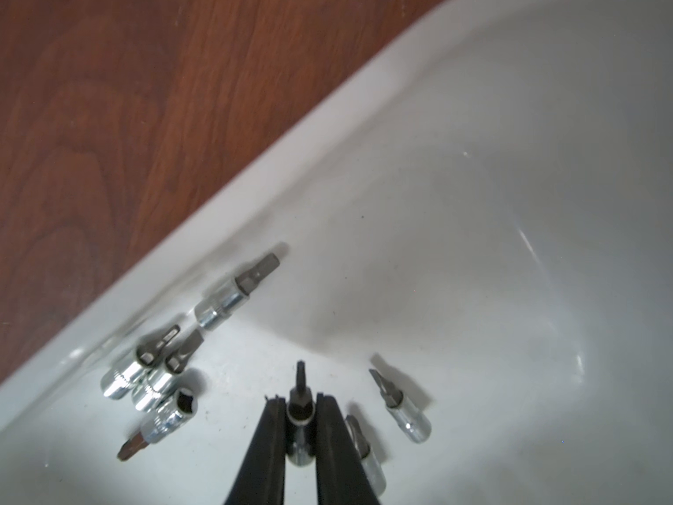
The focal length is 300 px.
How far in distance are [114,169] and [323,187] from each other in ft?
0.238

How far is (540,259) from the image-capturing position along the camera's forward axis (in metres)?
0.124

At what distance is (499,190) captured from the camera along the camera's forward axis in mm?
115

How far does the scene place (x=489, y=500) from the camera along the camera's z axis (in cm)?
13.3

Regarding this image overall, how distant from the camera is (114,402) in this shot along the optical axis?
0.366 ft

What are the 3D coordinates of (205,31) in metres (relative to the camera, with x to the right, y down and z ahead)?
(-0.042, -0.067, 0.090)

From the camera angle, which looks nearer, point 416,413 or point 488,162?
point 488,162

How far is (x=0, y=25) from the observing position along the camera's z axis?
0.080m

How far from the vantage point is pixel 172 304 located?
4.18 inches

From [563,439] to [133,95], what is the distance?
20.3 centimetres

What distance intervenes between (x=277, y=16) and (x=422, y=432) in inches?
6.36

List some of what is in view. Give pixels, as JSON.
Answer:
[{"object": "white storage box", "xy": [260, 171]}]

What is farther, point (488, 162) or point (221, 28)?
point (488, 162)

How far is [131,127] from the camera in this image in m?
0.093

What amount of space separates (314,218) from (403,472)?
0.117 metres

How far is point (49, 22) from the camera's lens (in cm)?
8.2

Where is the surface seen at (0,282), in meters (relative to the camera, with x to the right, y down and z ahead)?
(-0.123, 0.010, 0.095)
